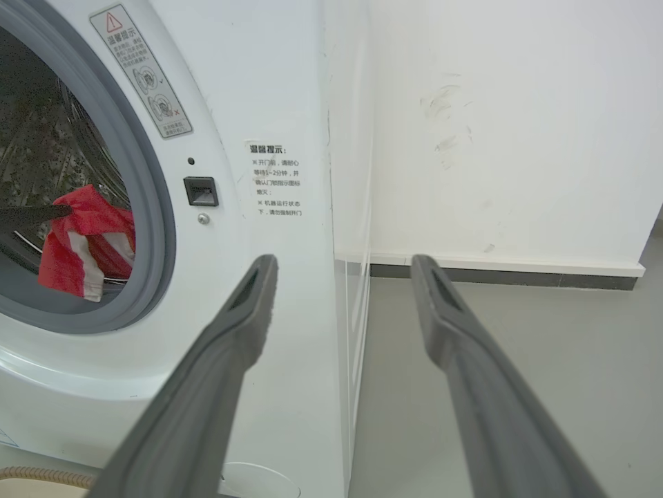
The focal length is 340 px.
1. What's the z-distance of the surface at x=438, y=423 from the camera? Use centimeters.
58.6 cm
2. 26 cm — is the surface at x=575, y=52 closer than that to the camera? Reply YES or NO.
NO
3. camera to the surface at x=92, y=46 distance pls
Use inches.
8.3 in
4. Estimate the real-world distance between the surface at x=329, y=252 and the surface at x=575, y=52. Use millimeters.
723 mm
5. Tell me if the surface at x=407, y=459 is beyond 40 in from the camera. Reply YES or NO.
NO
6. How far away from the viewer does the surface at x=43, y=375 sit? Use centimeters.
40.8 cm
